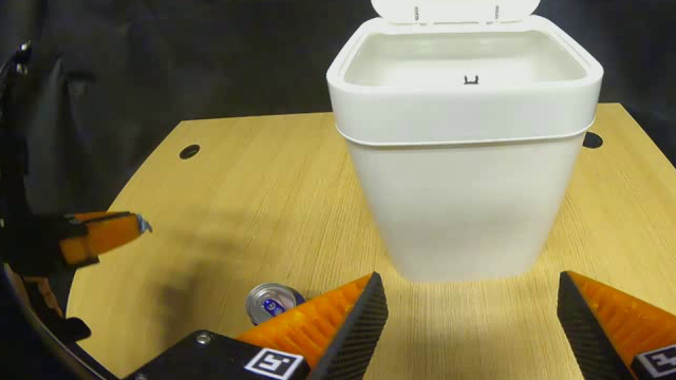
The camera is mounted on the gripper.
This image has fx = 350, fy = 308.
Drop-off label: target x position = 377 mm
- Can you tell how far the surface at (217, 265) is from the camera (centimeters)? Answer in a sentence.
- I'd say 46.3 cm.
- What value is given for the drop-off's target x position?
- 377 mm
- Let me know the depth of the surface at (581, 74). Give it in centimeters. Tell me briefly.
- Estimated at 17.4 cm.
- Tell me the distance from the viewpoint to the surface at (470, 16). Give it in centimeters. Tell me briefly.
- Estimated at 29.1 cm.
- Note to self: check how much farther the can @ (273, 301) is from the camera than the surface at (604, 324). Give it in centimeters. Answer in a sentence.
- It's 20.8 cm farther away.
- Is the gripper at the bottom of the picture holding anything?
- No, its fingers are open with nothing held between them.
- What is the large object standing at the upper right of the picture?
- A white bin with an open lid
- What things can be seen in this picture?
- White bin, drink can, wooden table, orange-and-black grippers, dark backdrop
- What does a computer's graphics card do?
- It produces the images that are shown on the screen.
